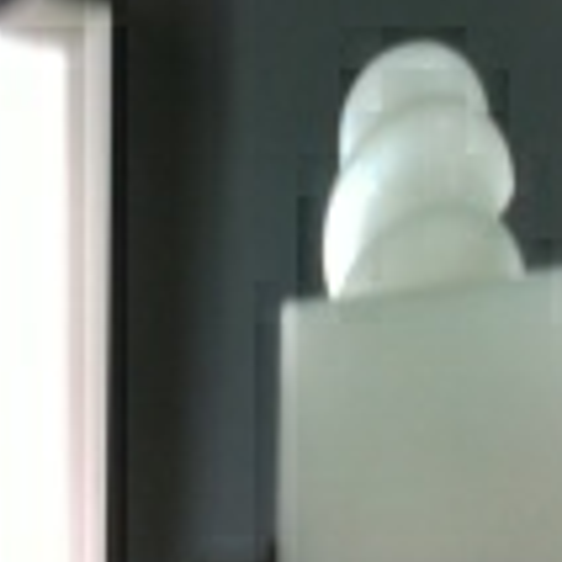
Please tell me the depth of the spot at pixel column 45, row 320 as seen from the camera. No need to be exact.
22 centimeters or so.
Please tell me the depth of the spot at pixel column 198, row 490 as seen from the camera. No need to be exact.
26 centimeters or so.
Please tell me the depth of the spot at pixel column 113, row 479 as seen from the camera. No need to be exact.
26 centimeters or so.
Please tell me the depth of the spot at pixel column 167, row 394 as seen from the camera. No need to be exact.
26 centimeters or so.
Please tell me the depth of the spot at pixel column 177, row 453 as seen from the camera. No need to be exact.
26 centimeters or so.
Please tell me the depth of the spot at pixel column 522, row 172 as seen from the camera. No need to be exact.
22 centimeters or so.
